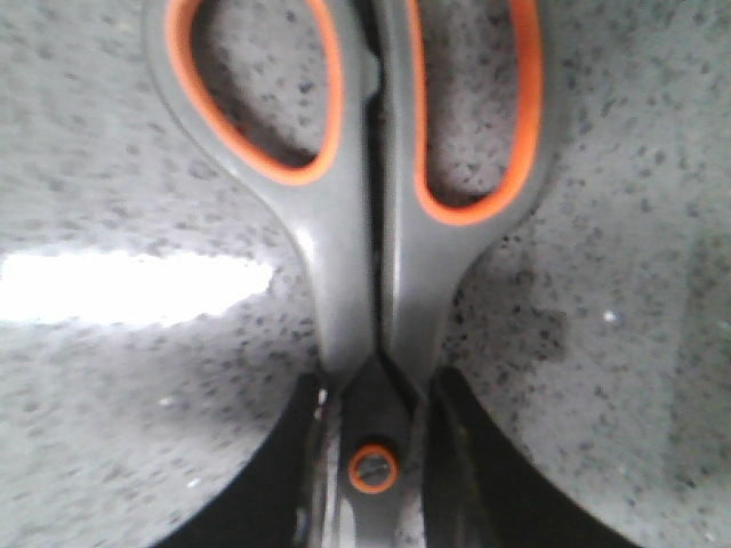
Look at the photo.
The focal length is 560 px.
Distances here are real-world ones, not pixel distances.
direct distance the spot at x=110, y=407–the spot at x=619, y=497: 12.8 centimeters
camera range to the scissors at x=366, y=218: 10.8 centimeters
true distance the scissors at x=366, y=218 to the spot at x=519, y=211: 3.3 centimeters
depth reading for the spot at x=110, y=407: 13.3 centimeters
shallower of the spot at x=31, y=96 and the spot at x=619, y=497: the spot at x=31, y=96
depth at the spot at x=519, y=211: 11.6 centimeters
camera range to the spot at x=94, y=371: 13.0 centimeters
the spot at x=94, y=371 / the spot at x=268, y=236 distance: 5.1 centimeters
